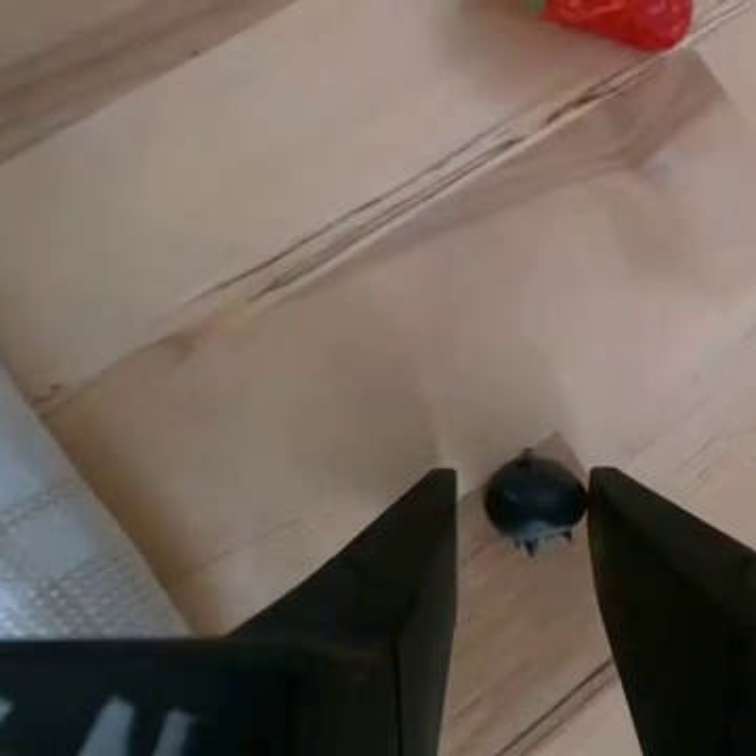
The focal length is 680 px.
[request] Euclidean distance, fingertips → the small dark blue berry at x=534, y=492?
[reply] 0.3 cm.
